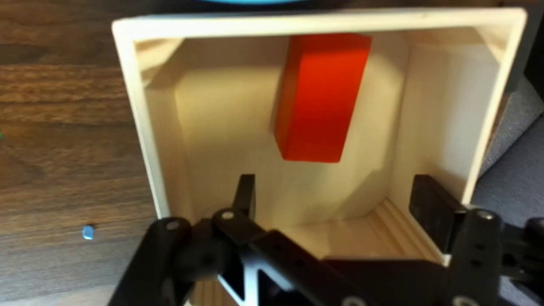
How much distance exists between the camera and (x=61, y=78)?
146mm

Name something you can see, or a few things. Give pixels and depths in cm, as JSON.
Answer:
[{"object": "bright orange-red block", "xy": [323, 102], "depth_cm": 14.3}]

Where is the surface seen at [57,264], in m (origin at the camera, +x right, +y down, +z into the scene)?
(-0.131, 0.066, 0.188)

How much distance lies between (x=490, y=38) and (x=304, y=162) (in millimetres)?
106

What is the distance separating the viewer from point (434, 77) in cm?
15.1

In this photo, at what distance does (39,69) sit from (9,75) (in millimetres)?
13

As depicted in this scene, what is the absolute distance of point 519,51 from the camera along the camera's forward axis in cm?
17.4

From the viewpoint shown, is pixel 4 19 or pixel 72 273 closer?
pixel 4 19

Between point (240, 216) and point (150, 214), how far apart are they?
3.60 inches

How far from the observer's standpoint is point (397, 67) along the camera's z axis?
0.17 meters

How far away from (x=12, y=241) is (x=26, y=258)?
1.3 centimetres

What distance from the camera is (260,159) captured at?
0.18 meters

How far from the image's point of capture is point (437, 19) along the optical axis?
10.2 centimetres

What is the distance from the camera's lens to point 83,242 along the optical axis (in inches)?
7.27

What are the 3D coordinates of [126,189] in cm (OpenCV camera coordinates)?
(-8.3, 2.0, 17.4)

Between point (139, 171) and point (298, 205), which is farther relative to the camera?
point (298, 205)

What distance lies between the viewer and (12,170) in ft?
0.52

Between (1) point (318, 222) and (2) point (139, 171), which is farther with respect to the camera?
(1) point (318, 222)
